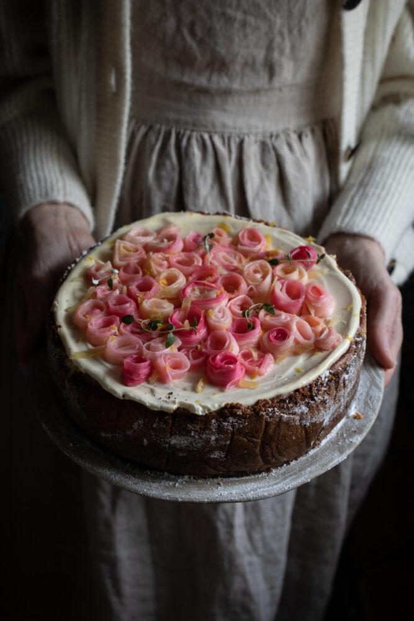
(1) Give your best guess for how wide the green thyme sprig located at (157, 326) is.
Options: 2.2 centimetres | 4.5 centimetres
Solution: 2.2 centimetres
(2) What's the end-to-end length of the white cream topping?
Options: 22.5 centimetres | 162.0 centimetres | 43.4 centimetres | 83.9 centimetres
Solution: 22.5 centimetres
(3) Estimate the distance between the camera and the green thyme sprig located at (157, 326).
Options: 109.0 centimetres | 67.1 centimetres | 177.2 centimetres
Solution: 67.1 centimetres
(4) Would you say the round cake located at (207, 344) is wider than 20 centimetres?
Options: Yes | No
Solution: Yes
